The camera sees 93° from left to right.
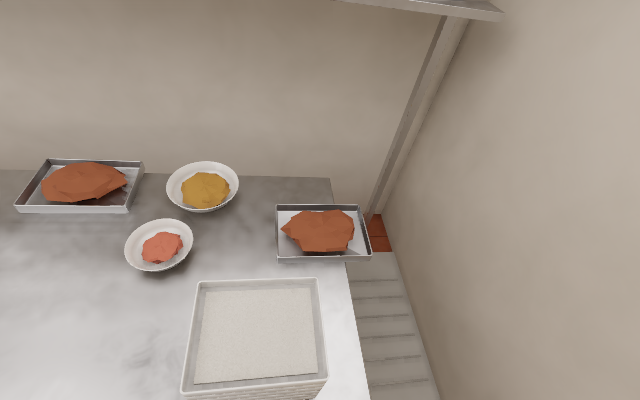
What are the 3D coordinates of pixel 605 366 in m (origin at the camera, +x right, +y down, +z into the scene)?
(0.796, 0.465, 0.845)

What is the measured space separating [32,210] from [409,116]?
5.258ft

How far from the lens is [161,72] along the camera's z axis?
4.763 feet

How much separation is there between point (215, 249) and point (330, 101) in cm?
103.6

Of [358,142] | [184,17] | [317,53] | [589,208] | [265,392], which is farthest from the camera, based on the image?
[358,142]

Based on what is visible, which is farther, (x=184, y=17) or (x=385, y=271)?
(x=385, y=271)

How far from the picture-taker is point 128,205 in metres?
1.086

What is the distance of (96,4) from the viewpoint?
4.017ft

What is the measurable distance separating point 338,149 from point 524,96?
1032 mm

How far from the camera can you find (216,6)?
1.276 meters

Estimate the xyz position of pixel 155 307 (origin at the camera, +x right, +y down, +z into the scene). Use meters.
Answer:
(-0.482, 0.315, 0.887)

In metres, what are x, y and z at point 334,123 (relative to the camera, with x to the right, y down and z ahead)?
(0.085, -0.449, 1.779)

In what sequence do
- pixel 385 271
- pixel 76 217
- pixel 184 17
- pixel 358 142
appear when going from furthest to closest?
1. pixel 385 271
2. pixel 358 142
3. pixel 184 17
4. pixel 76 217

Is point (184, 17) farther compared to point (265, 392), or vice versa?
point (184, 17)

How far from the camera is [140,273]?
949 millimetres

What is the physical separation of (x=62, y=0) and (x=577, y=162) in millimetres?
1952

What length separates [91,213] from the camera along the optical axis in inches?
42.04

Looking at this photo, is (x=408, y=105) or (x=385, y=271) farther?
(x=385, y=271)

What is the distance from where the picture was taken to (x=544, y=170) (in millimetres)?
1037

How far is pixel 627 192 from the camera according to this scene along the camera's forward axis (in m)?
0.799

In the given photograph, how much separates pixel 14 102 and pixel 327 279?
5.744ft

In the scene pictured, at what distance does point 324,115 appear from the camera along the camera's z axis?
173.1 centimetres

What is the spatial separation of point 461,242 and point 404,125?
0.661m
